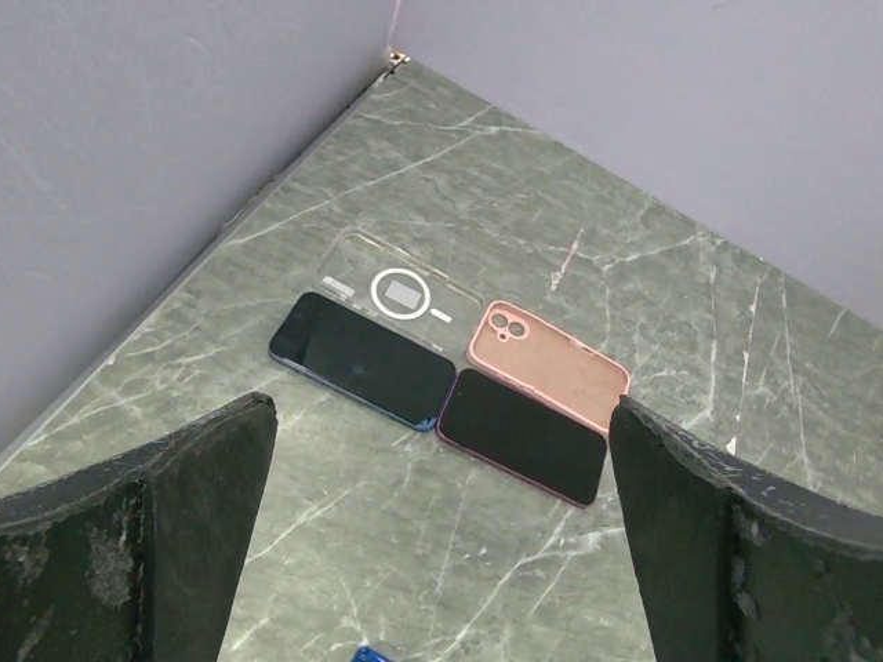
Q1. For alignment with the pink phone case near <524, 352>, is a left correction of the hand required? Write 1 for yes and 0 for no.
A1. 0

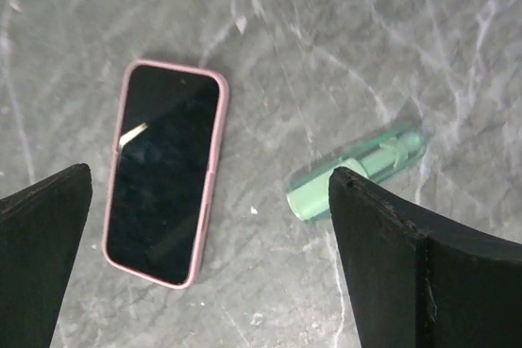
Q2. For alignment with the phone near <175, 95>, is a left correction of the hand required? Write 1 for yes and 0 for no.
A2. 1

